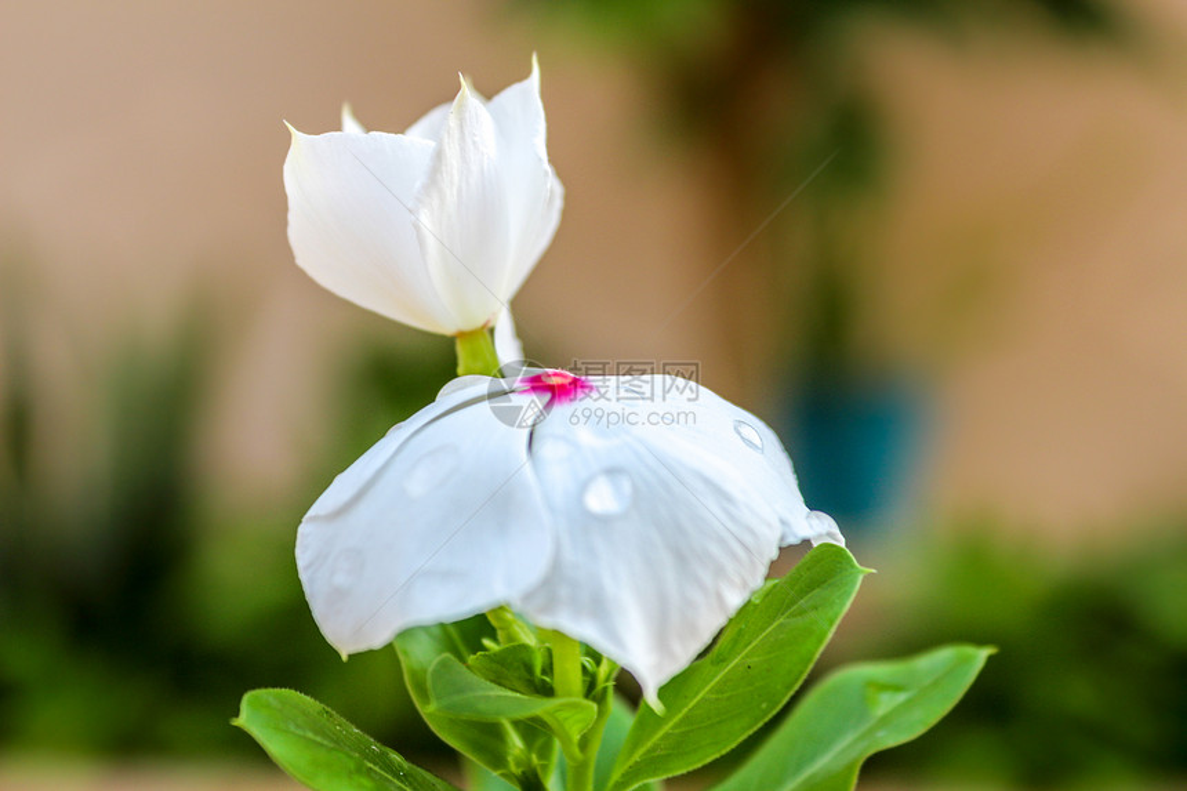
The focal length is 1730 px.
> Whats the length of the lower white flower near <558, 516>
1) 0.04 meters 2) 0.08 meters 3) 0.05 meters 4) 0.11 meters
1
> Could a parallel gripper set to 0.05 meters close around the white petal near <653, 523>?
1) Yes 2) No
1
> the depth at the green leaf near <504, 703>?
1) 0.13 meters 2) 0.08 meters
1
